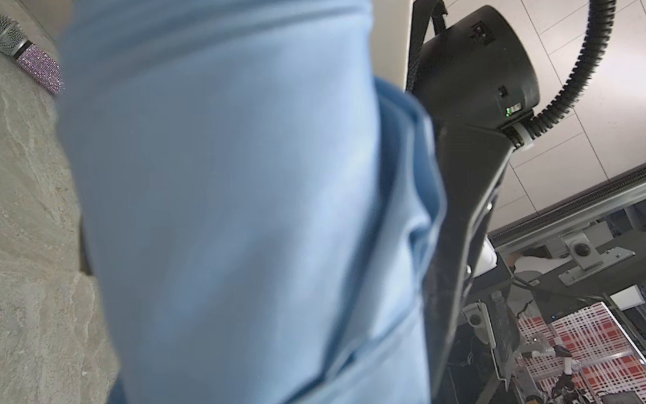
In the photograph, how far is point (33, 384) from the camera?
40.4cm

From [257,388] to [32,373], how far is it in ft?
1.59

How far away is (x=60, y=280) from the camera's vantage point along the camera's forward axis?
0.48 meters

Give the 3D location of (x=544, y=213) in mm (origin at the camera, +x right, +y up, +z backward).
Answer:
(414, -19, -827)

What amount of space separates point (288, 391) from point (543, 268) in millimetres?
896

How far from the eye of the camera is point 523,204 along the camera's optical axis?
826 millimetres

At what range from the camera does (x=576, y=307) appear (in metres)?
0.75

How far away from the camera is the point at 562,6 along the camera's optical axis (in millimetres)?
667

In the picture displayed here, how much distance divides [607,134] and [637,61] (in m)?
0.12

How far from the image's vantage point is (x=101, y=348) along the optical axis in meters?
0.49

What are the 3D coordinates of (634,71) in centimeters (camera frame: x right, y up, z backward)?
(48.6, 19.7, -70.0)

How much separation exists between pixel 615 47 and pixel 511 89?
0.60 metres

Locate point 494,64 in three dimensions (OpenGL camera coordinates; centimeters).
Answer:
(9.1, 7.1, -22.9)

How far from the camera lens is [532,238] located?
826 mm

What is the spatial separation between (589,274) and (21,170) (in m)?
0.94

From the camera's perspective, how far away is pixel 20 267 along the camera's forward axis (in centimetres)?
44.0

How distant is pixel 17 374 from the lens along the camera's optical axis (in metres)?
0.39
